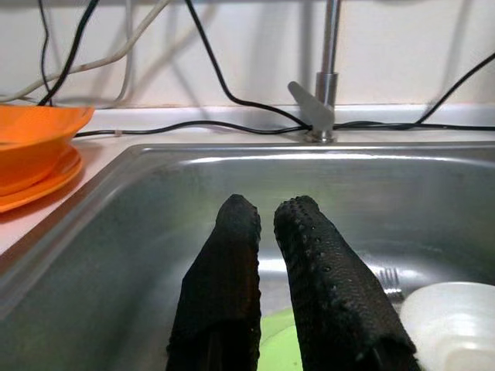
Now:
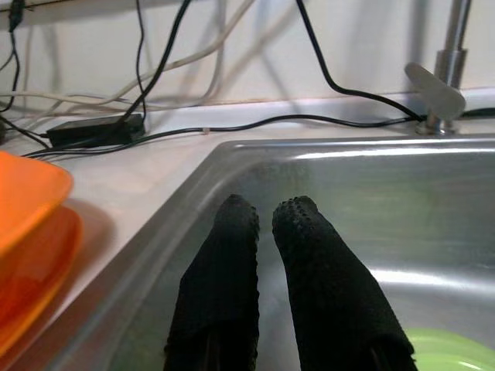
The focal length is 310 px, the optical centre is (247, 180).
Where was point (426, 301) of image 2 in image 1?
hidden
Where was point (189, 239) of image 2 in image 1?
[84, 236]
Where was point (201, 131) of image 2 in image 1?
[113, 133]
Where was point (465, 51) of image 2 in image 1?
[337, 74]
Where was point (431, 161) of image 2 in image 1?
[312, 164]
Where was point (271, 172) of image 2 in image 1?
[175, 174]
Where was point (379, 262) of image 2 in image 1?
[275, 253]
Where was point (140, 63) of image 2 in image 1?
[46, 63]
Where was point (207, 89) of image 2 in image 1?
[119, 92]
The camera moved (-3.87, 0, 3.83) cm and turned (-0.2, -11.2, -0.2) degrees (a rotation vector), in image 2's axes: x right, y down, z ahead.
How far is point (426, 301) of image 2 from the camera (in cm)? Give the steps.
Match in image 1: hidden, so can't triangulate
Estimated depth ≈ 34.8 cm
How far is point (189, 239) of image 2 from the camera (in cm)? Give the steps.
Match in image 1: (84, 236)
Lens distortion: small
Without the rotation = (84, 236) rotated by (0.2, 11.2, 0.2) degrees = (155, 230)
Parallax in x = 155 − 189 = -34 px
Pixels from centre = 155 − 247 = -92 px
Depth = (focal length × move right − pixels from centre × move ahead) ÷ parallax = (310 × (-3.87) − (-92) × 3.83) ÷ (-34) = (-1199.7 − (-352.36)) ÷ (-34) = -847.34 ÷ (-34) = 24.9 cm
